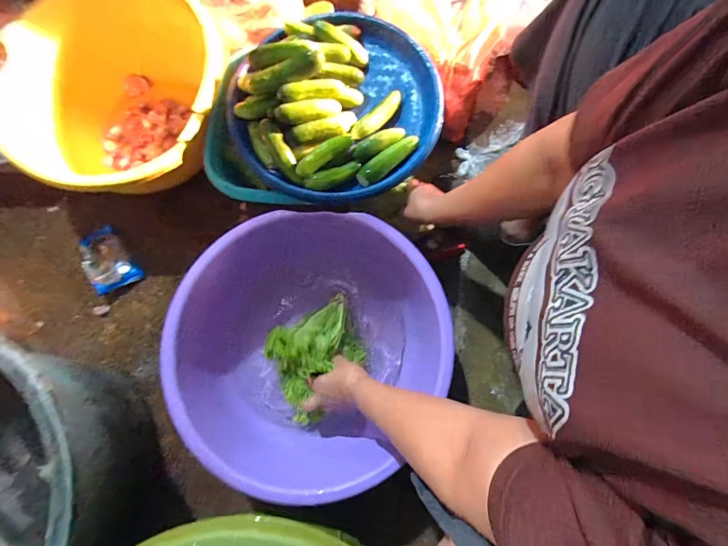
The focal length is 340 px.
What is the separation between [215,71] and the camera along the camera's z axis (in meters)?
0.606

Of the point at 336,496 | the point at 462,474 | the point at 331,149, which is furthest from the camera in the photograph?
the point at 331,149

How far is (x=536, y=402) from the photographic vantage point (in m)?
0.231

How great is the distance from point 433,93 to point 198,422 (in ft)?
2.166

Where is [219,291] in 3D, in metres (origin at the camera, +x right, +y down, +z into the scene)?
(-0.245, 0.032, 0.583)

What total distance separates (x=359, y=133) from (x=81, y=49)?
0.600 metres

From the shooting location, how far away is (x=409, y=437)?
1.230 ft

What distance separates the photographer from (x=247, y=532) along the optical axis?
1.228ft

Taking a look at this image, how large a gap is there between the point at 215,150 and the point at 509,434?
653 millimetres

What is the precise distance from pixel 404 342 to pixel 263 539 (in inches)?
15.43

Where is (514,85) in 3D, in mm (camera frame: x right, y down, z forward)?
(342, -426, 782)

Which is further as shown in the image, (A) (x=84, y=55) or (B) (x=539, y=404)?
(A) (x=84, y=55)

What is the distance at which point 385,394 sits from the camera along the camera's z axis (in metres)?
0.435

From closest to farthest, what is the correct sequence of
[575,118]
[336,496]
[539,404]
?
[539,404] < [575,118] < [336,496]

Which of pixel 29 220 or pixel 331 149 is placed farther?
pixel 29 220

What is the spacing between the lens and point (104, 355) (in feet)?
2.279

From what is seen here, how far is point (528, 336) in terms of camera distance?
25.5 cm

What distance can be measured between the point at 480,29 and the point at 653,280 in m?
0.701

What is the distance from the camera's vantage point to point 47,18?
25.59 inches

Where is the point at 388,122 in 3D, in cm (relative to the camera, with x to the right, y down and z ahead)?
(4.8, -28.7, 65.6)

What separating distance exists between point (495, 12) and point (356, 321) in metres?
0.699

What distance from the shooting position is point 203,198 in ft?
2.466

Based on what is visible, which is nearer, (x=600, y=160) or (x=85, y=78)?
(x=600, y=160)
